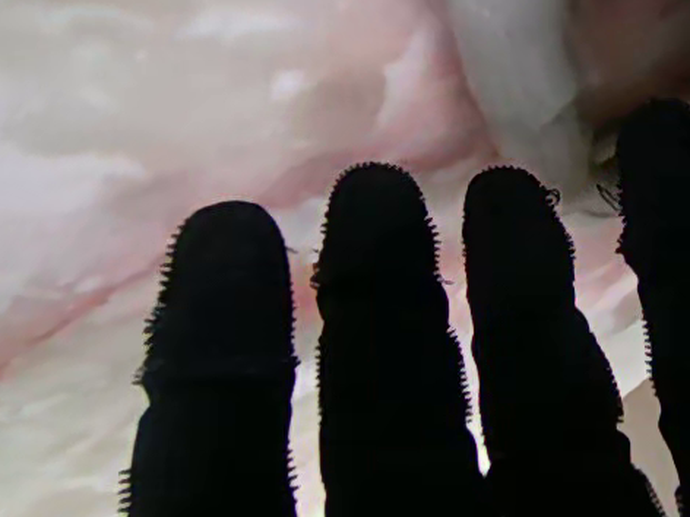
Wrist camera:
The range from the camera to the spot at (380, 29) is 14.4 centimeters.
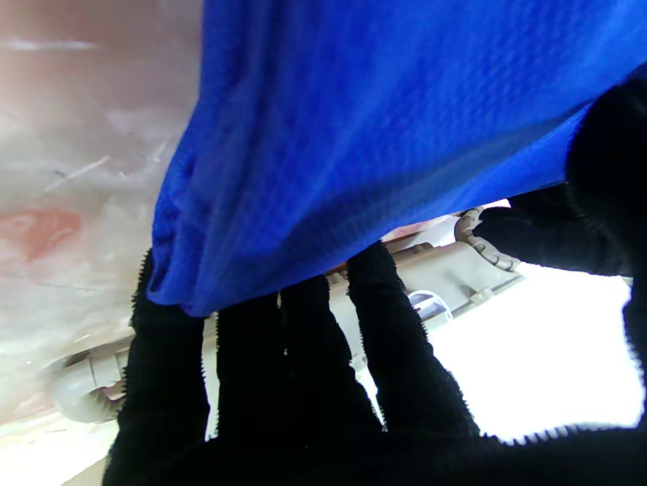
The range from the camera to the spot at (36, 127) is 7.2 centimeters.
